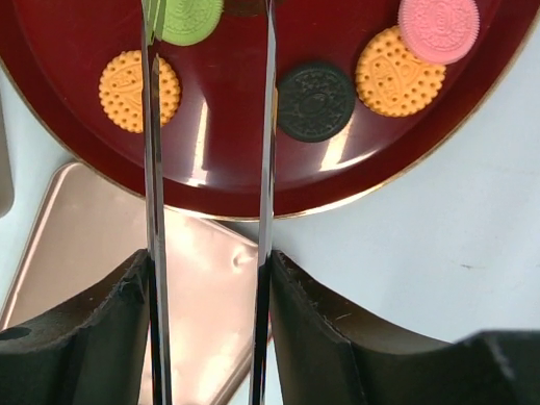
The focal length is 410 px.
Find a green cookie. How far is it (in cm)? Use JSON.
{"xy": [193, 1], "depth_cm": 22.3}
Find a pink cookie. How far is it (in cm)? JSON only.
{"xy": [437, 20], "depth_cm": 20.8}
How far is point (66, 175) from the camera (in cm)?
27.4
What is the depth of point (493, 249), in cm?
26.2
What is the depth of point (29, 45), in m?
0.244
